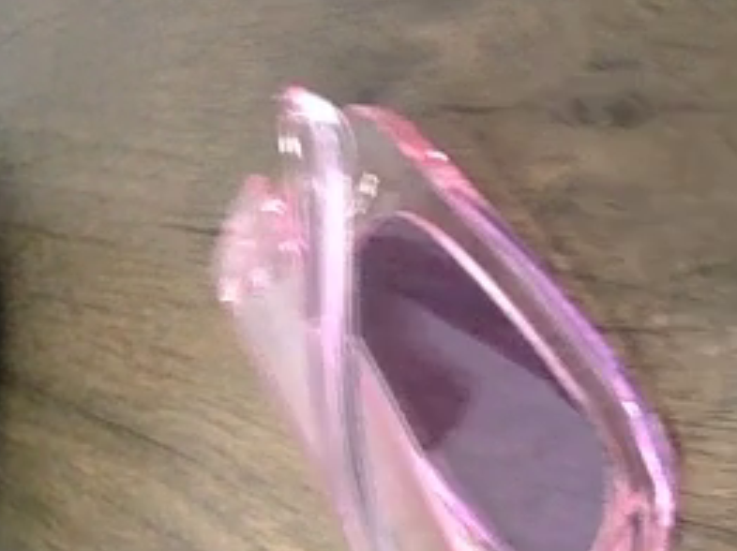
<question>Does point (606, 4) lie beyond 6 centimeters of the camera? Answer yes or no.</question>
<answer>yes</answer>
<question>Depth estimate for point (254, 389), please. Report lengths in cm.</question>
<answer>approximately 18.1 centimeters</answer>
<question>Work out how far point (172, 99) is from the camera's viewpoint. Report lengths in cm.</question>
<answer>approximately 18.0 centimeters</answer>
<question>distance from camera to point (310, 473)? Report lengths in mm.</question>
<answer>approximately 172 millimeters</answer>
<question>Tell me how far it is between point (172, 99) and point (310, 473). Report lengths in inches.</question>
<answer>approximately 2.5 inches</answer>
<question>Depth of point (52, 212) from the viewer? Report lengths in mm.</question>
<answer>approximately 229 millimeters</answer>
